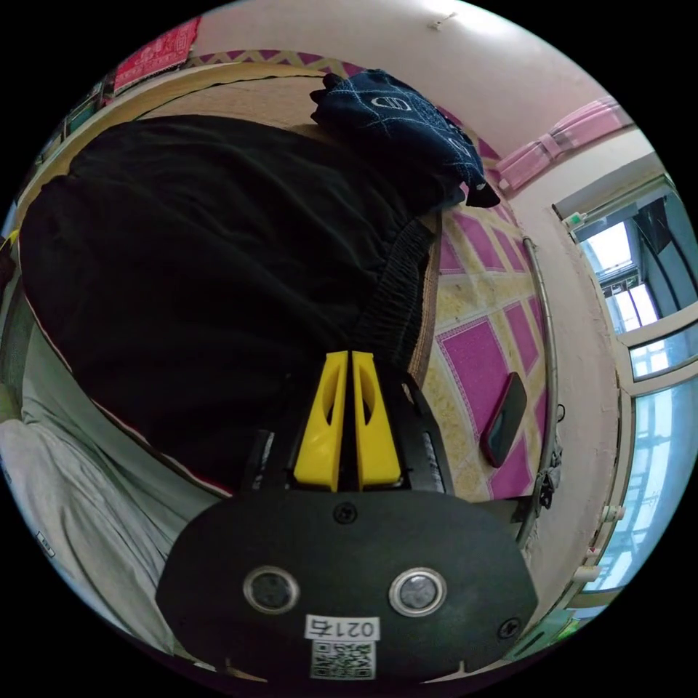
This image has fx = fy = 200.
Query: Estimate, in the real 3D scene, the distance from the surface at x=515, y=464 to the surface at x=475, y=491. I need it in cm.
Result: 16.0 centimetres
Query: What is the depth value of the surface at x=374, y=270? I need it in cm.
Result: 20.9 centimetres
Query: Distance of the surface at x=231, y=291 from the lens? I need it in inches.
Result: 6.0 inches
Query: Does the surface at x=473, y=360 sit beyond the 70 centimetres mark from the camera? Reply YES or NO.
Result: NO
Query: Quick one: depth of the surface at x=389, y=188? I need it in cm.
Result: 25.7 centimetres
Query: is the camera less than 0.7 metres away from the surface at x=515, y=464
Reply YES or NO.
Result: YES
